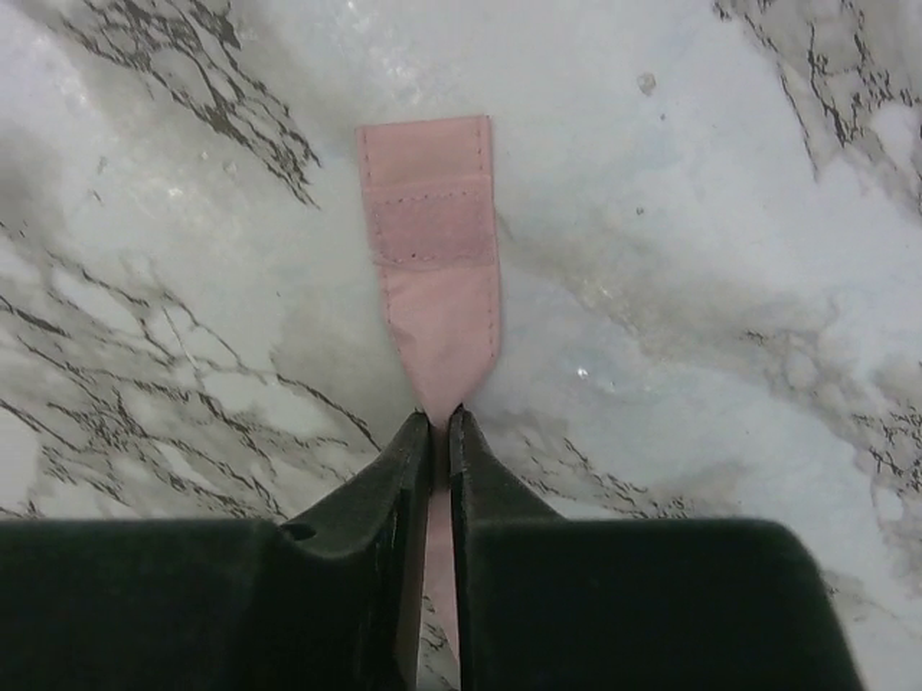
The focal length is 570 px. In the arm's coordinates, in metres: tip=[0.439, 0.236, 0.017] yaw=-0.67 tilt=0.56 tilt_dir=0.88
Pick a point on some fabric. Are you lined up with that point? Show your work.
Fabric: at (427, 172)
Going straight down, the gripper lands at: (442, 418)
Error right in the image ≈ -0.001 m
Error up in the image ≈ 0.063 m
Image right, in the arm's axes = (cos(yaw), sin(yaw)) = (cos(-0.67), sin(-0.67)) = (0.784, -0.621)
Image up, in the arm's axes = (-sin(yaw), cos(yaw)) = (0.621, 0.784)
Move = error right × image right + error up × image up = -0.001 × (0.784, -0.621) + 0.063 × (0.621, 0.784) = (0.038, 0.050) m
New position = tip + move = (0.439, 0.236) + (0.038, 0.050) = (0.477, 0.286) m
Length of the move = √(0.038² + 0.050²) = 0.063 m
Lined up (within 0.02 m)? 0.063 ≥ 0.02, so no
